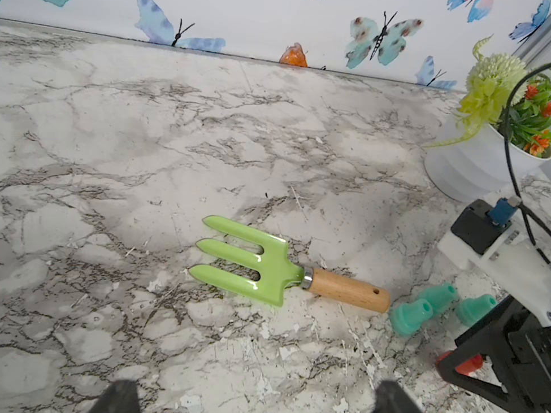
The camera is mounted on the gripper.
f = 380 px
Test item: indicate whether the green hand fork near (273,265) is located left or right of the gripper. My answer: right.
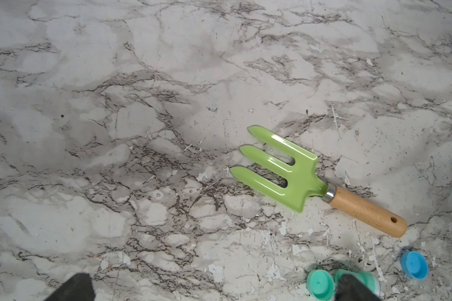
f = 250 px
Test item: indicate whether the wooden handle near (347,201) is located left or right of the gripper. My answer: right.
